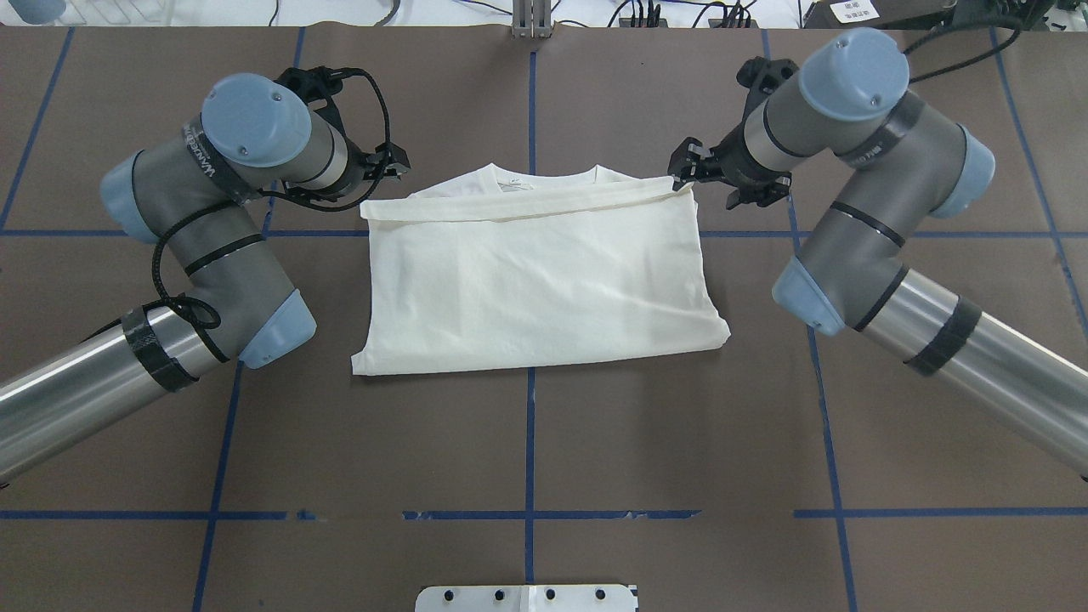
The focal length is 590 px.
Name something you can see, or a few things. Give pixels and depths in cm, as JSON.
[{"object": "blue plastic cup", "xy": [32, 12], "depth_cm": 107.7}]
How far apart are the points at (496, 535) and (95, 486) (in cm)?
51.9
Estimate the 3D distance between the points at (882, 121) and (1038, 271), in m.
0.59
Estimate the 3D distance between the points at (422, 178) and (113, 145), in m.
0.49
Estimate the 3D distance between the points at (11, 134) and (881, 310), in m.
1.25
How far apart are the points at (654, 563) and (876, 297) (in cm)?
41.6
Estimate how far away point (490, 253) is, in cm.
87.6
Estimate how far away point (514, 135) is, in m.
0.97
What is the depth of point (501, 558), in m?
0.74
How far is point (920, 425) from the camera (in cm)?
79.9
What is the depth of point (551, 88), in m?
0.99
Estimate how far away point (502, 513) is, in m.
0.76
